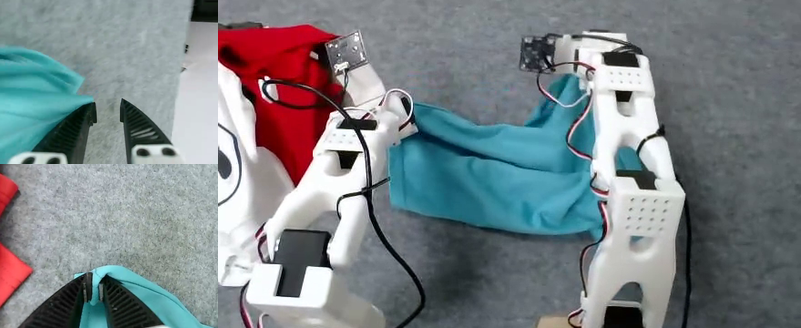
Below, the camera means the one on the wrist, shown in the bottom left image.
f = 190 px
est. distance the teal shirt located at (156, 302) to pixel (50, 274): 0.089 metres
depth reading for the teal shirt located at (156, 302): 0.149 metres
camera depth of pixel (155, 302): 0.149 metres
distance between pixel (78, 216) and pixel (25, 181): 0.057 metres
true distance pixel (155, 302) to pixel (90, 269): 0.059 metres
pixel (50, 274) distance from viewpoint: 0.156 metres
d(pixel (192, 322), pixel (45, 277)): 0.126 metres
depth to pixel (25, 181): 0.166 metres
